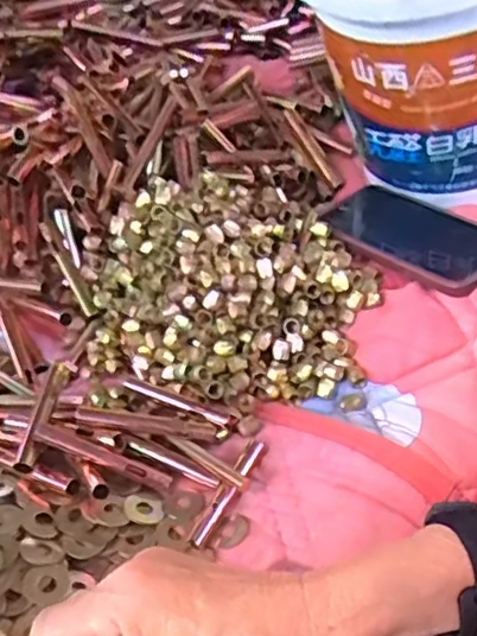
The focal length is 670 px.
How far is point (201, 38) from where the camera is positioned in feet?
2.745

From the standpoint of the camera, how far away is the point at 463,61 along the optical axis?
49.7cm

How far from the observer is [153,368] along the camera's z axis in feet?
1.656

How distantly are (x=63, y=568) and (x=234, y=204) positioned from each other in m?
0.317

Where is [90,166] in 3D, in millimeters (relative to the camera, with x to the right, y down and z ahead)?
(-110, -108, 611)

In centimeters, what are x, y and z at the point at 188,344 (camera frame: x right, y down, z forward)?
(-3.4, 2.4, 50.7)

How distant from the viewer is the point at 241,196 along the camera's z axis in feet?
1.952

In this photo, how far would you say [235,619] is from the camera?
0.781 ft

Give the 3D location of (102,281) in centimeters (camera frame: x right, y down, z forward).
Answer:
(-10.0, -1.9, 56.9)

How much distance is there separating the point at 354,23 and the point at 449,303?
0.192m

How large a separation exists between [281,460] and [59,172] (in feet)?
1.013

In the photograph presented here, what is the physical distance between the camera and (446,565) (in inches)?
10.03

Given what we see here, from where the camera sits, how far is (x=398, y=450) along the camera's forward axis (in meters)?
0.429

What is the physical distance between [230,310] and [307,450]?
12.6 centimetres

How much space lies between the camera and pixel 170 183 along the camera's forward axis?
1.888ft

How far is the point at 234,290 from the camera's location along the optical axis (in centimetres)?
51.4

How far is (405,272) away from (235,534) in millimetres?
246
